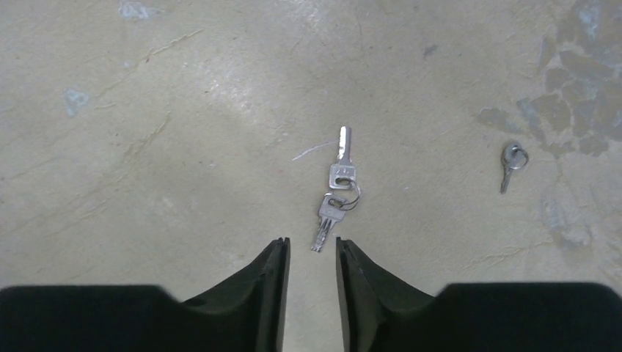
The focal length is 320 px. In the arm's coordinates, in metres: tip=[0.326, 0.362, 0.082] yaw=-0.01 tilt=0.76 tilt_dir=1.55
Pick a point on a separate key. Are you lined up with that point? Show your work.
Separate key: pixel (515, 157)
Where the gripper would land if lowered straight down: (312, 214)
Error right in the picture ≈ 0.137 m
Error up in the picture ≈ 0.039 m
Picture right, in the arm's axes = (cos(yaw), sin(yaw)) = (cos(-0.01), sin(-0.01)) = (1.000, -0.010)
Picture up, in the arm's axes = (-sin(yaw), cos(yaw)) = (0.010, 1.000)
Move = error right × picture right + error up × picture up = 0.137 × (1.000, -0.010) + 0.039 × (0.010, 1.000) = (0.137, 0.038) m
New position = tip + move = (0.326, 0.362) + (0.137, 0.038) = (0.463, 0.400) m
Distance to move = √(0.137² + 0.038²) = 0.142 m
Lined up (within 0.02 m)? 0.142 ≥ 0.02, so no
